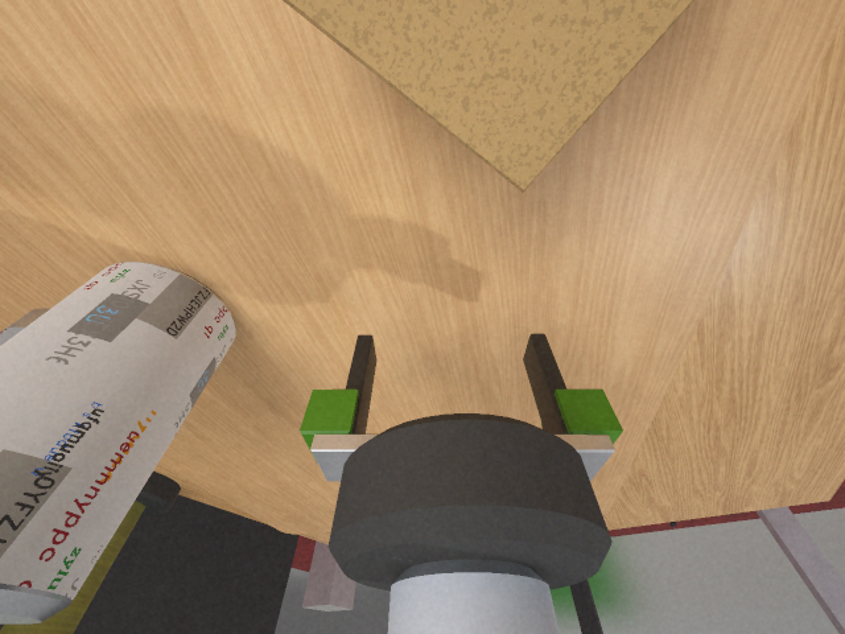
Is the can leftward or rightward of the gripper?
left
How much approach distance remains between the fingertips and point (x=289, y=70)? In cm, please. Leave out the unit.
2.7
how far is point (x=786, y=284) off the gripper centerline, left or right? In cm, please.
17.0 right
Ignoring left-right and up-down, how far ahead of the fingers along the approach axis is point (x=786, y=284)? In cm, please. Leave out the unit.
3.0
Can you see if point (x=289, y=70) is left of the fingertips? (Y/N)
Y
Can you see if point (x=709, y=458) is left of the fingertips? (Y/N)
N
Please estimate how far point (x=709, y=458) lies ahead of the gripper tips along its pointing axis. In cm, please. Leave out the unit.
3.3
What's the camera depth reading for the can? In cm, please. Leave out the unit.
10.5
